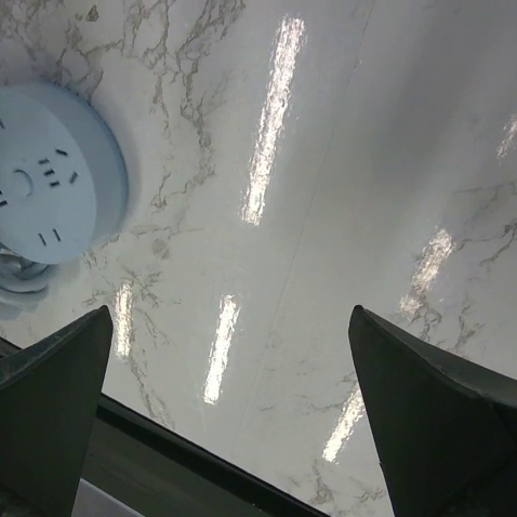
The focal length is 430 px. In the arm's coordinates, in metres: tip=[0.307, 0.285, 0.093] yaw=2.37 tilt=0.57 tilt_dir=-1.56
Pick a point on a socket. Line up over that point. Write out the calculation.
Socket: pixel (42, 173)
Where the gripper would land: (296, 235)
Error right in the image ≈ -0.133 m
Error up in the image ≈ 0.026 m
Image right, in the arm's axes = (cos(yaw), sin(yaw)) = (cos(2.37), sin(2.37)) = (-0.717, 0.697)
Image up, in the arm's axes = (-sin(yaw), cos(yaw)) = (-0.697, -0.717)
Move = error right · image right + error up · image up = -0.133 · (-0.717, 0.697) + 0.026 · (-0.697, -0.717) = (0.077, -0.111) m
Target = tip + move = (0.307, 0.285) + (0.077, -0.111) = (0.384, 0.174) m
Length of the move = √(0.077² + (-0.111)²) = 0.135 m
Lined up before moving (within 0.02 m)? 0.135 ≥ 0.02, so no
